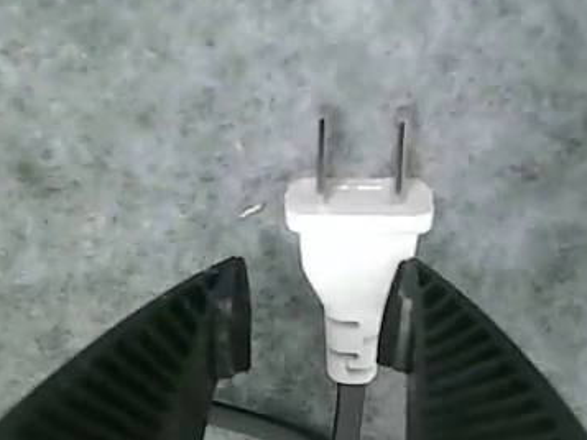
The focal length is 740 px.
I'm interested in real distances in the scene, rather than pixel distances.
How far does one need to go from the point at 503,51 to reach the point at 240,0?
0.04 meters

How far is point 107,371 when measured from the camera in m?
0.10

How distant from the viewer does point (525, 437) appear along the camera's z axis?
0.09 m

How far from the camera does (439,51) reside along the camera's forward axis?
0.12 m

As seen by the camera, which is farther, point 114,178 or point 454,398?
point 114,178

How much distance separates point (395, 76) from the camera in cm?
12.2

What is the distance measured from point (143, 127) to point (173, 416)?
50mm

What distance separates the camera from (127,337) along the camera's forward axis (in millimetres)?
104

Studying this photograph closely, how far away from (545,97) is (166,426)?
0.08 meters

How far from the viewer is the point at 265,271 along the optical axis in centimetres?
13.9

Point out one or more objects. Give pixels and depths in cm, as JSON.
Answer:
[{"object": "white two-prong plug", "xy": [359, 238], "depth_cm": 12.7}]

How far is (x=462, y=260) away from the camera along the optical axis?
140 millimetres

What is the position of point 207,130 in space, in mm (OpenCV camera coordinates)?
(-15, -15, 125)

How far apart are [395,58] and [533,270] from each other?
0.05 m

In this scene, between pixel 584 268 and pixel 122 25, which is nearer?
pixel 122 25

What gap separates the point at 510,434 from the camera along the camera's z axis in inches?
3.56

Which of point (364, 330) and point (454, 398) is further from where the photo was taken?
point (364, 330)

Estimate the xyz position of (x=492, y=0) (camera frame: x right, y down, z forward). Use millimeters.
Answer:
(32, -35, 116)
